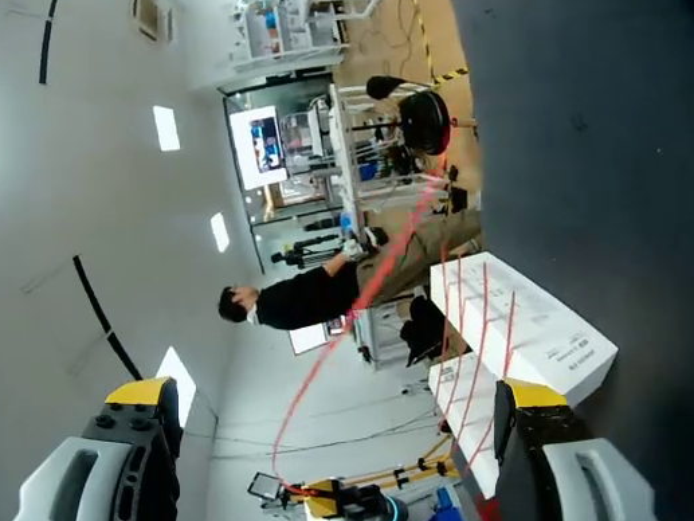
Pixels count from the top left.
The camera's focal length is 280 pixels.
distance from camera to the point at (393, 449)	2.21 m
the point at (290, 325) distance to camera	1.43 m
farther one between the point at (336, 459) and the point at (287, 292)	the point at (336, 459)
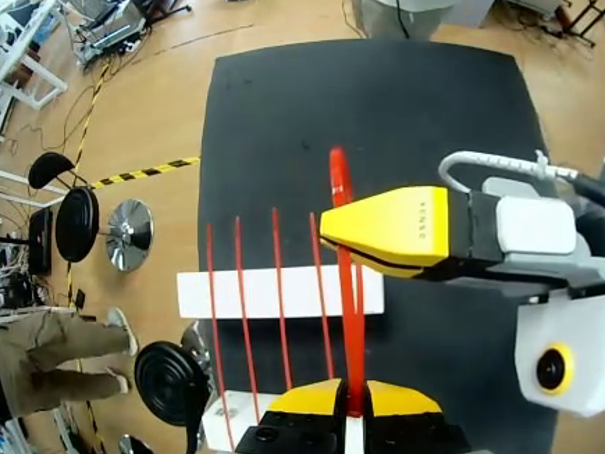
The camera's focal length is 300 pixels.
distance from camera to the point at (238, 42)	1.50 m
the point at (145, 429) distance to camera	1.26 m
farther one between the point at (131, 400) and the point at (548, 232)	the point at (131, 400)
